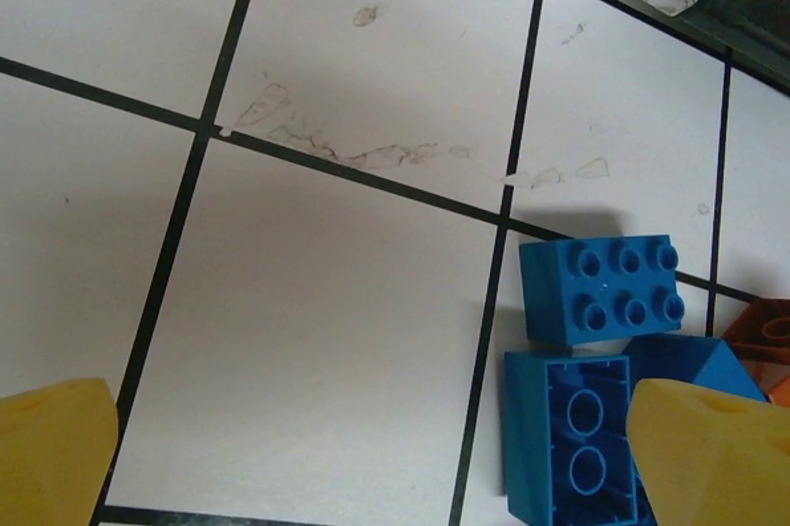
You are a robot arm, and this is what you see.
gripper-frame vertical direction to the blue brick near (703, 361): down
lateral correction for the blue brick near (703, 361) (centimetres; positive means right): 10.2
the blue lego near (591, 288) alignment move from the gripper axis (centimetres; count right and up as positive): 6.8, -2.0
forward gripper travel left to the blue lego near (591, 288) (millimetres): 65
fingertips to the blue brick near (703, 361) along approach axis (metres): 0.054
